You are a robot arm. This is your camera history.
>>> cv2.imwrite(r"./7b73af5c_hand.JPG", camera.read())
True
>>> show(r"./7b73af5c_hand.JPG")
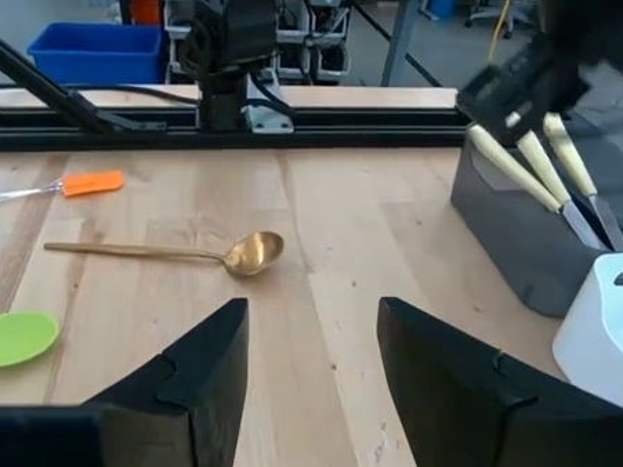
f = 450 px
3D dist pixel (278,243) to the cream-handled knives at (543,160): 26.3cm
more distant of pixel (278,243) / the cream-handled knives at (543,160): The cream-handled knives at (543,160)
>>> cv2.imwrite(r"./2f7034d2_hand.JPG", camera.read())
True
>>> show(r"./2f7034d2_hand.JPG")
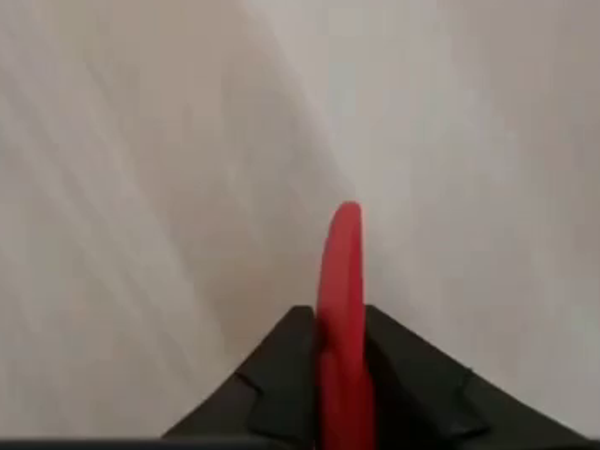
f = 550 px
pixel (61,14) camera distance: 14.8cm
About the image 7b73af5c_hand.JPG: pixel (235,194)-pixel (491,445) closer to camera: Pixel (491,445)
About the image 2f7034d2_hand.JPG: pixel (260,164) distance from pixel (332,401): 7.9cm
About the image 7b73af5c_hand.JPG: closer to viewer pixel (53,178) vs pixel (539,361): Pixel (539,361)
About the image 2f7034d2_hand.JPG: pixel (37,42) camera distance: 14.7cm
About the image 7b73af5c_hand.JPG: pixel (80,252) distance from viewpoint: 36.8cm
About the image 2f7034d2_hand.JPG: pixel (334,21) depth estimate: 15.1cm
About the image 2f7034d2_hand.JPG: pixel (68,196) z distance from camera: 14.3cm
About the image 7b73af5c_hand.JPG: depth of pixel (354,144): 55.7cm
